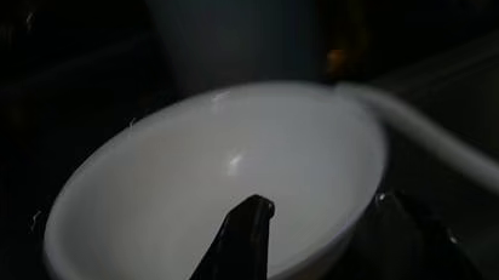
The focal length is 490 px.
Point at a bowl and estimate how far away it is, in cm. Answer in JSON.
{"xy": [136, 218], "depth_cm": 24.7}
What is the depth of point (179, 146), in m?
0.280
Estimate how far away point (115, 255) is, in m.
0.220
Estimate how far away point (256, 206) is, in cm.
9.6
